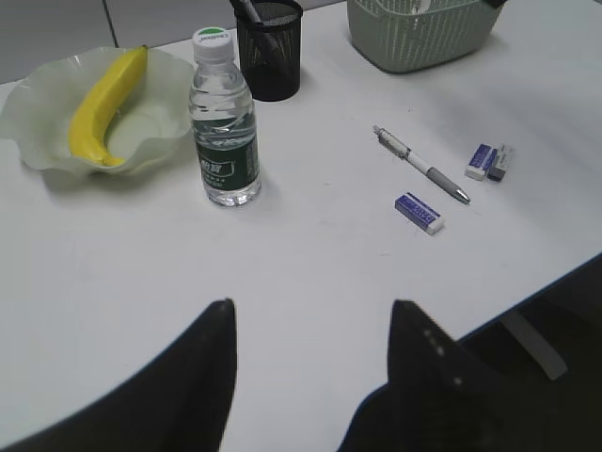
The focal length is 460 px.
Prompt: I need to line up with the bottle. How far sideways? Measure in meters.
Response: 0.072 meters left.

Prompt: Operator check: the blue-and-white eraser @ (408, 204) left or right of TCP?
Response: Right.

Prompt: How far forward until the jaws are level with the bottle? Measure in meters.
Response: 0.299 meters.

Prompt: Quick check: fingertips to the blue-and-white eraser @ (408, 204), along the approach axis, how far? Measure in meters.
Response: 0.339 meters.

